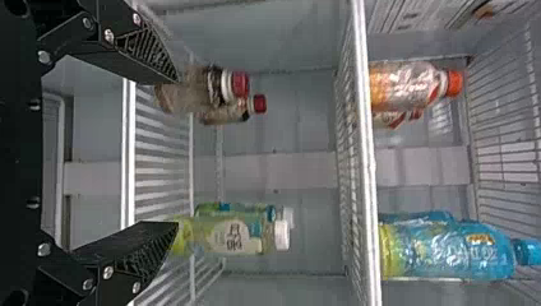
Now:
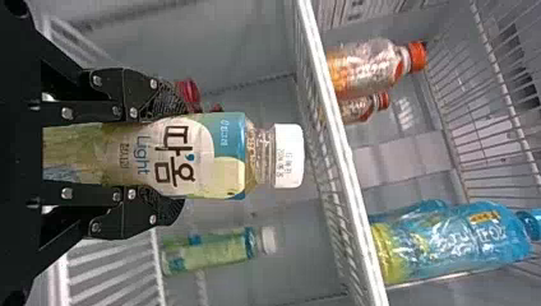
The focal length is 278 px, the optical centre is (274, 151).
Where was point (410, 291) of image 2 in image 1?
[404, 285]
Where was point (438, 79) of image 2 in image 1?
[476, 95]
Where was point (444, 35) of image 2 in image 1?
[492, 53]
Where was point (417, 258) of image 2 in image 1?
[414, 260]
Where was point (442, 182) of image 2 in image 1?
[457, 194]
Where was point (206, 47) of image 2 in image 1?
[259, 38]
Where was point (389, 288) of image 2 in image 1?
[386, 279]
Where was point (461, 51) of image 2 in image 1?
[505, 74]
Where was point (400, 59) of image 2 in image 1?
[437, 83]
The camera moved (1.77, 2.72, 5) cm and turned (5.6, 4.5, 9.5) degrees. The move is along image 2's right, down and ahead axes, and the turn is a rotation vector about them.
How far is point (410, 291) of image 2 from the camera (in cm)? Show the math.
In image 1: (404, 285)
Lens distortion: small
Without the rotation = (404, 285) rotated by (-5.6, -4.5, -9.5) degrees = (406, 292)
Disparity in x = 406 - 410 = -4 px, too small to triangulate
Depth by eye ≈ 49.3 cm
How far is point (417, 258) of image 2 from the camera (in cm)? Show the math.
In image 1: (414, 260)
Lens distortion: small
Without the rotation = (414, 260) rotated by (-5.6, -4.5, -9.5) degrees = (411, 264)
Disparity in x = 411 - 417 = -6 px, too small to triangulate
Depth by eye ≈ 28.0 cm
